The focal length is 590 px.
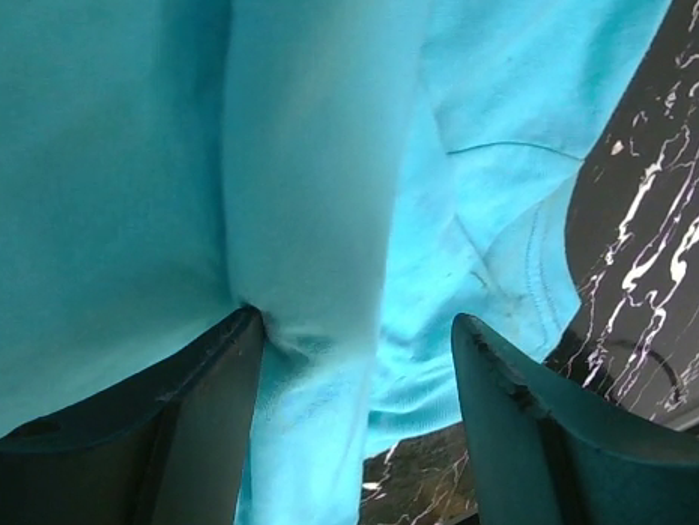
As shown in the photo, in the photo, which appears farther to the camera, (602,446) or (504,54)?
(504,54)

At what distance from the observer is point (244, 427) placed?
5.10 inches

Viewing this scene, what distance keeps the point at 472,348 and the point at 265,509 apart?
3.94 inches

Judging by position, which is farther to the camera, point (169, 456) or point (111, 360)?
point (111, 360)

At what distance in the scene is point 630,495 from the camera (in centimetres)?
5.3

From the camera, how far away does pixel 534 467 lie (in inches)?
3.25

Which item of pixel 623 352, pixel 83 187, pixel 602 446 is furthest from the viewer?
pixel 623 352

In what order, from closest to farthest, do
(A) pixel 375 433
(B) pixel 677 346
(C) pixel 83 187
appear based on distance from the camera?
(C) pixel 83 187, (A) pixel 375 433, (B) pixel 677 346

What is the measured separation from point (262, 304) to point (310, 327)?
0.014 metres

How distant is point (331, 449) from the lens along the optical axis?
0.608ft

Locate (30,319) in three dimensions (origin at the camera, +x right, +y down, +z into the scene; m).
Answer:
(-0.076, 0.014, 0.142)

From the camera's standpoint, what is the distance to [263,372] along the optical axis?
16.2cm

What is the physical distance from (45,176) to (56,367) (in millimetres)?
50

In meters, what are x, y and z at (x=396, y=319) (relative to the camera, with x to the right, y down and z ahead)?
(0.017, 0.020, 0.208)

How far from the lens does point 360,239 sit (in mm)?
149

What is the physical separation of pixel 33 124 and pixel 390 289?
0.115m

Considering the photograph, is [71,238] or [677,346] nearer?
[71,238]

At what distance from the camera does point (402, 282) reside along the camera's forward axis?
0.650 ft

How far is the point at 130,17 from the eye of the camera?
0.119 m

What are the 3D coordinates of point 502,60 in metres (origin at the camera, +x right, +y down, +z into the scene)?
(0.044, -0.058, 0.166)

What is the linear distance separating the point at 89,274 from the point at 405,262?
95 millimetres

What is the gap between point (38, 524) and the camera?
5.5 centimetres

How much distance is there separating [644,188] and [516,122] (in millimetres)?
115
